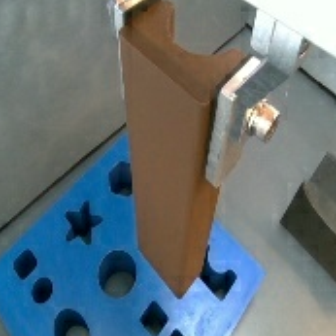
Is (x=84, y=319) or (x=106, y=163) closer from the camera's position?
(x=84, y=319)

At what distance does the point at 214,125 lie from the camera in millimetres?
121

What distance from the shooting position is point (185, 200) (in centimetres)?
14.8

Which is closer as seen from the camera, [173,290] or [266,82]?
[266,82]

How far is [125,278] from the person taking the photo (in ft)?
1.224

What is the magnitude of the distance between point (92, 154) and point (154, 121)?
0.343m

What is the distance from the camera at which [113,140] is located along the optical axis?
48.0cm

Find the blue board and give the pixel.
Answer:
[119,332]

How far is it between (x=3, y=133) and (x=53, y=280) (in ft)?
0.560

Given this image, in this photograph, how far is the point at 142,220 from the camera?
0.200m

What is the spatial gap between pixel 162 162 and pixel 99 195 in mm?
242

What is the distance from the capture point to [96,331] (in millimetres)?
302

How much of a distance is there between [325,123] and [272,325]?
0.289 metres

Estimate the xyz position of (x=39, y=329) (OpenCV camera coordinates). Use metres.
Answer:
(-0.130, 0.123, 0.299)

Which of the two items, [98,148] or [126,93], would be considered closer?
[126,93]

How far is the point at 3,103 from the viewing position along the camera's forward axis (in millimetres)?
390

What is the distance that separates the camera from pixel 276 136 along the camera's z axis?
0.502 m

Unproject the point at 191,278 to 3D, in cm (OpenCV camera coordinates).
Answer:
(1.6, 5.8, 21.1)
